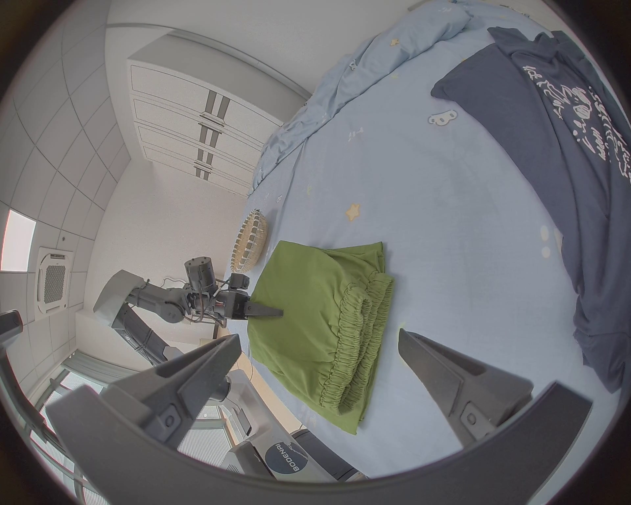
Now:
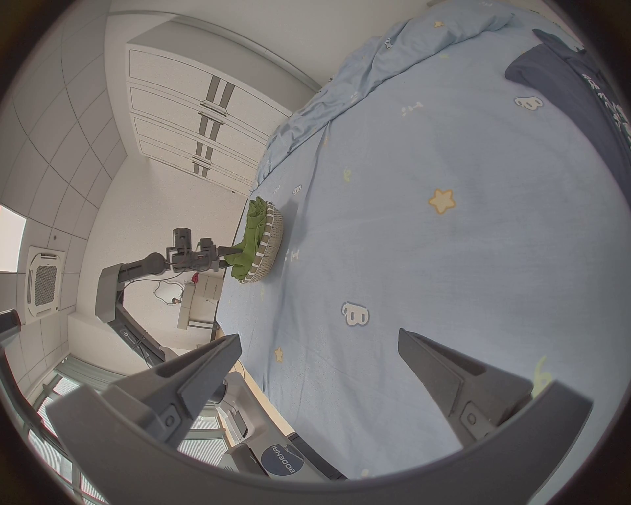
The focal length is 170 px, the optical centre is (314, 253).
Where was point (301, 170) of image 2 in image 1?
[283, 181]
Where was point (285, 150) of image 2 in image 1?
[273, 161]
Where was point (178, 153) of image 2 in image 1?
[180, 158]
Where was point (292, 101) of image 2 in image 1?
[284, 110]
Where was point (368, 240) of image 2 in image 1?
[312, 239]
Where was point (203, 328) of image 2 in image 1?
[206, 323]
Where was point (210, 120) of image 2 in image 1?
[209, 130]
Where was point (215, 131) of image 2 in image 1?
[214, 139]
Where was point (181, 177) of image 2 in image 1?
[183, 179]
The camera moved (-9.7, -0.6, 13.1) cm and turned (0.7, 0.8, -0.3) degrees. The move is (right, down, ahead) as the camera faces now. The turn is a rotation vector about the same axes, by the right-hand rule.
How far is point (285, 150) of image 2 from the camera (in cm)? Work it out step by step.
Match in image 1: (273, 161)
Lens distortion: too large to triangulate
Depth by eye ≈ 76.8 cm
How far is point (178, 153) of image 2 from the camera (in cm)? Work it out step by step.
Match in image 1: (180, 158)
Lens distortion: too large to triangulate
Depth by eye ≈ 148.5 cm
